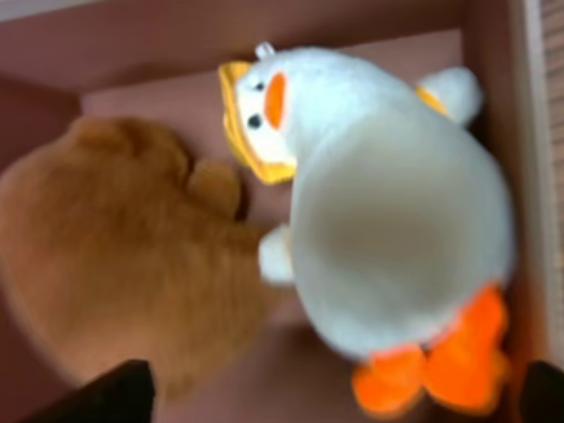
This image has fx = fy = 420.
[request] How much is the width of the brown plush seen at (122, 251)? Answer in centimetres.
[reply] Probably around 9.1 centimetres.
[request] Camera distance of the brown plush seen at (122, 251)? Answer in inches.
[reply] The camera is 5.1 inches from the brown plush seen at (122, 251).
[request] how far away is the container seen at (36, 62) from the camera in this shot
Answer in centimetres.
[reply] The container seen at (36, 62) sits about 15.4 centimetres away.
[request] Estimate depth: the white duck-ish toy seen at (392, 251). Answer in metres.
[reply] Close to 0.122 metres.
